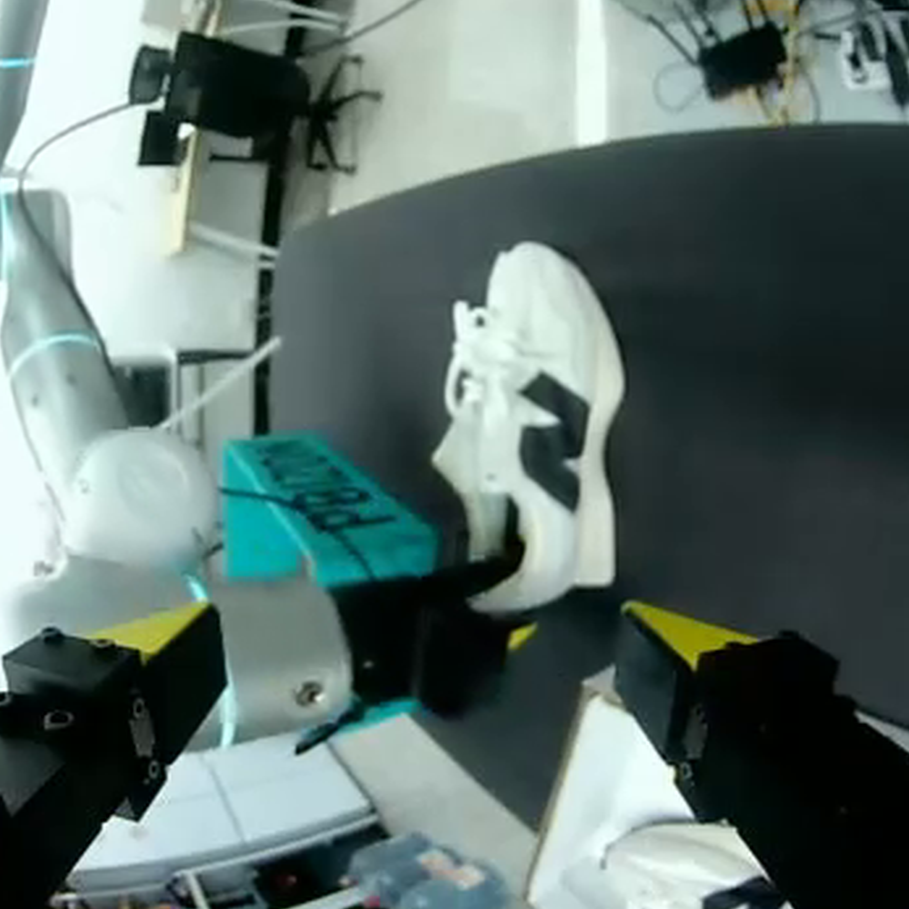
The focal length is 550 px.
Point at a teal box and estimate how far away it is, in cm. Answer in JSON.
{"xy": [365, 543], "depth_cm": 59.0}
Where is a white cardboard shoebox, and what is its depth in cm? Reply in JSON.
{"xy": [616, 787], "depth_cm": 38.0}
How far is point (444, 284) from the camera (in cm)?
60.3
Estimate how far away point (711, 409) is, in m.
0.344
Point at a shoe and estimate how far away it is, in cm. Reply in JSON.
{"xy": [535, 381], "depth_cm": 40.1}
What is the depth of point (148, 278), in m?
2.838
